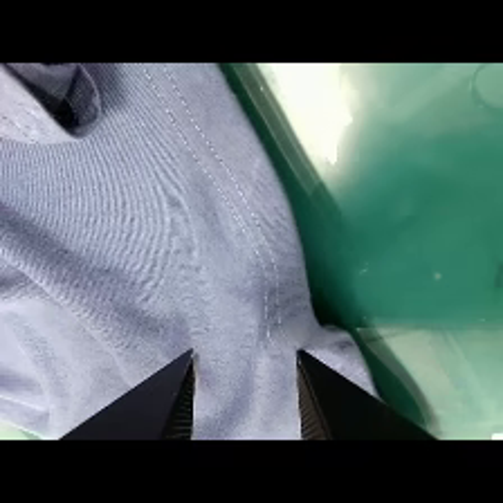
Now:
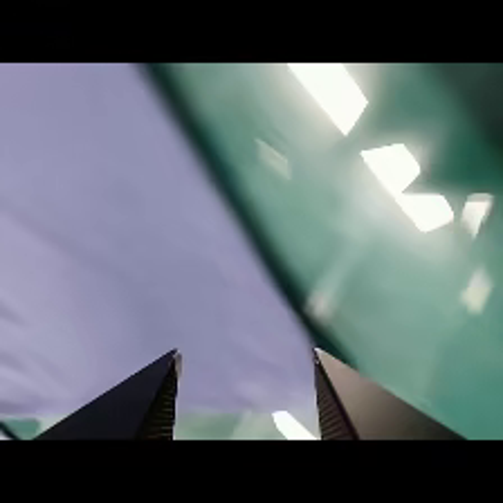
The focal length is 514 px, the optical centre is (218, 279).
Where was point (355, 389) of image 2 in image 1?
on the gripper
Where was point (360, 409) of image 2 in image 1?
on the gripper
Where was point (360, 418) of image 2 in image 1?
on the gripper
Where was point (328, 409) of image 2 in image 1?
on the gripper
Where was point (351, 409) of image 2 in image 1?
on the gripper
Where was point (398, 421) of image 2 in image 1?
on the gripper
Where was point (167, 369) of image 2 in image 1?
on the gripper
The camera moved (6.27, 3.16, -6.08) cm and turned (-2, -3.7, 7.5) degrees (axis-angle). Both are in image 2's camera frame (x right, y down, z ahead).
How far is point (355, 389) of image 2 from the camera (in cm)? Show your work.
Same point in image 1: it moves with the camera, so can't triangulate
Estimated depth ~ 15.5 cm
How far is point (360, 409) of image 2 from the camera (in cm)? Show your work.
Same point in image 1: it moves with the camera, so can't triangulate
Estimated depth ~ 14.1 cm
